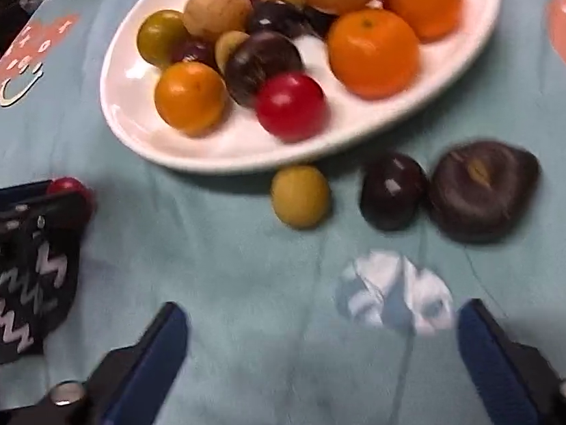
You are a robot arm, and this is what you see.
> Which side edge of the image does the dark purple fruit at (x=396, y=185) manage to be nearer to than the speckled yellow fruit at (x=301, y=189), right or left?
Right
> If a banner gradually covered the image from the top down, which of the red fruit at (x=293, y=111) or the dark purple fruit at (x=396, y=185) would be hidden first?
The red fruit
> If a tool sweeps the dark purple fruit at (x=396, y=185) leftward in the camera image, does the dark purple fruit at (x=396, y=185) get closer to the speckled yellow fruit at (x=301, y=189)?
Yes
